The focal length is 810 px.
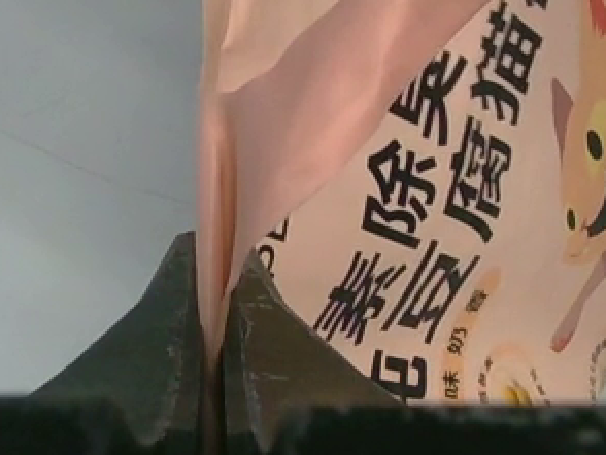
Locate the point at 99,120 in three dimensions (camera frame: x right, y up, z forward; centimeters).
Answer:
(-11.7, 6.2, 45.3)

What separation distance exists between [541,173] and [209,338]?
6.27 inches

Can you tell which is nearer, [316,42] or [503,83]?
[316,42]

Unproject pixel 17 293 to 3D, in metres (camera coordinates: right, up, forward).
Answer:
(-0.167, -0.039, 0.463)

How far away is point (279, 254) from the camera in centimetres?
17.3

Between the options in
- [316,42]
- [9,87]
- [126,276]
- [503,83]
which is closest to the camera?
[316,42]

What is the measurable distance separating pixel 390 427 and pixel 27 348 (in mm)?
458

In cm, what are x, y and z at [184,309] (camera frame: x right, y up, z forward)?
(-1.6, -1.1, 10.7)

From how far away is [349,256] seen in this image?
0.19 metres

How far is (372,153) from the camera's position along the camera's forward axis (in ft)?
0.62

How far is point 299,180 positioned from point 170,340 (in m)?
0.03

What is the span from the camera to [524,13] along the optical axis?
21.9 centimetres

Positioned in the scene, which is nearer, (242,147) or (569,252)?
(242,147)

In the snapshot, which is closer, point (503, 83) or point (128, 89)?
point (503, 83)

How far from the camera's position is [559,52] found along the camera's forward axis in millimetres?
233

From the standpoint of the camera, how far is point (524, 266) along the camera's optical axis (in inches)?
9.53

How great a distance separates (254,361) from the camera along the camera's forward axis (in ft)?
0.30

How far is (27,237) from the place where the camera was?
0.46 meters

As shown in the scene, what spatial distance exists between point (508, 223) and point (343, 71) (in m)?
0.13

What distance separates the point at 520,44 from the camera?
0.22m

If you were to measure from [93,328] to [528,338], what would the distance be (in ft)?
0.87

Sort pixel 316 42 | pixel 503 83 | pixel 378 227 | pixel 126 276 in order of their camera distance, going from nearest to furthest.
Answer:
pixel 316 42 → pixel 378 227 → pixel 503 83 → pixel 126 276

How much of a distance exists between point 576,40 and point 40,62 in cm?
33.4
